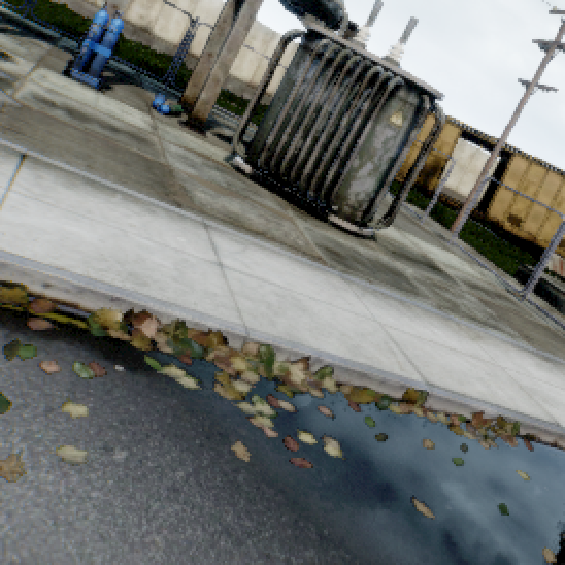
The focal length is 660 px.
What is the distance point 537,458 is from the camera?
6.22 m

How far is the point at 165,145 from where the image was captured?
447 inches

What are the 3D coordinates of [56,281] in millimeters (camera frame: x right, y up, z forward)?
(-1468, 23, 4899)

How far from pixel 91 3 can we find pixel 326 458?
3046 cm

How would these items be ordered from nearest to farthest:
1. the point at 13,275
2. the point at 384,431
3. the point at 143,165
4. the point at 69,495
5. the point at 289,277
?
the point at 69,495
the point at 13,275
the point at 384,431
the point at 289,277
the point at 143,165

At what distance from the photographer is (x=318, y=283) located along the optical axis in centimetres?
773

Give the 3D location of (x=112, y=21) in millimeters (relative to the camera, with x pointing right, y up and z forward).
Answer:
(-3034, 4861, 12890)

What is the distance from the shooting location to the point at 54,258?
5120 mm

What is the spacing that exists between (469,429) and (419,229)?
1202cm

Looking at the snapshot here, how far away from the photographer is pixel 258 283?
6714mm

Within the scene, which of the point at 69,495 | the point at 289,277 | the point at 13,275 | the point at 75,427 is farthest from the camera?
the point at 289,277

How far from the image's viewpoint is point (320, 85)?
10983 mm

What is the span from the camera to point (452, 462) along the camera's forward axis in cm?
531

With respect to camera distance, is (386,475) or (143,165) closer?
(386,475)

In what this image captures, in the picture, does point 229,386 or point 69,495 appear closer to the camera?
point 69,495

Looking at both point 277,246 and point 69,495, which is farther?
point 277,246

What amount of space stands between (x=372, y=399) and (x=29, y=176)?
373 cm

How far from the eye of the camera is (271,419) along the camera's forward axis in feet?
15.5

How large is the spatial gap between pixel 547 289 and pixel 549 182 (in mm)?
13571

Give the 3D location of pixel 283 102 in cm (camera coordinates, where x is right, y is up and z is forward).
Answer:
(7, 322, 1184)

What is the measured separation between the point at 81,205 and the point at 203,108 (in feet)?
27.2

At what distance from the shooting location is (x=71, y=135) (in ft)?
29.2

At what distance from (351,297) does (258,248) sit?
48.5 inches
